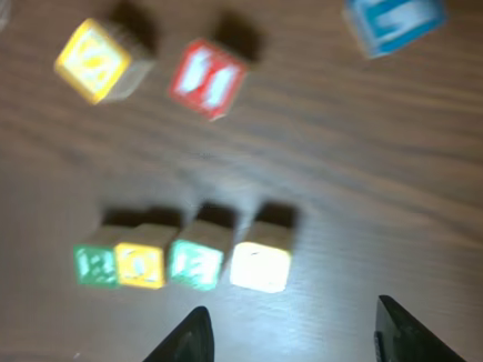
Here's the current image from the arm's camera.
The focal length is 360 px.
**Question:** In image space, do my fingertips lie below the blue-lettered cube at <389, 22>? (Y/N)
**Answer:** Y

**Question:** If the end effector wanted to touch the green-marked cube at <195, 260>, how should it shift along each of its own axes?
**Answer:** 0.054 m left; 0.055 m down; 0.112 m forward

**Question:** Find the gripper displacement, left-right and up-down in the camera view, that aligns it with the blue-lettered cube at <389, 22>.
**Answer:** 0.047 m right; 0.076 m up

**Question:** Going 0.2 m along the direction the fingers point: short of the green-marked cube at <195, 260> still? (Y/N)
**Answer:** N

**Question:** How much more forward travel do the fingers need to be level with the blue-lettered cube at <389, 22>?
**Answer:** 0.108 m

